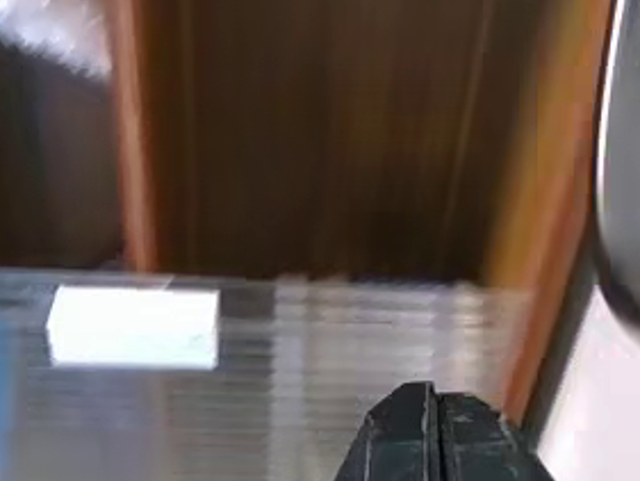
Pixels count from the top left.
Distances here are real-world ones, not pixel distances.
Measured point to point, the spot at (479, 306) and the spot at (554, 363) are 41 millimeters apart.
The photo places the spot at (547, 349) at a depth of 386 millimeters.
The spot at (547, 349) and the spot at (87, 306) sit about 195 millimeters from each other.
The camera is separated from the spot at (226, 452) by 421 millimeters.
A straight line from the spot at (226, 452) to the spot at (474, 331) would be 132 millimeters long.
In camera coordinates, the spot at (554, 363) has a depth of 383 millimeters.
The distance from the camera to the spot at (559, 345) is 380 millimeters.
